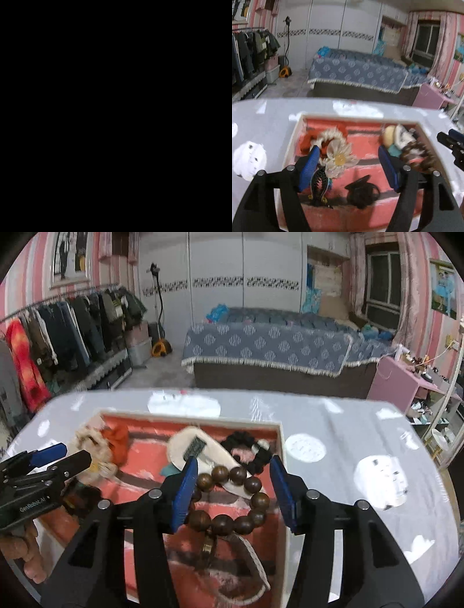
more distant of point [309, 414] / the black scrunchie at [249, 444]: point [309, 414]
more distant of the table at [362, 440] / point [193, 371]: point [193, 371]
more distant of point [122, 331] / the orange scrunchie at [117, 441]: point [122, 331]
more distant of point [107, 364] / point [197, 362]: point [107, 364]
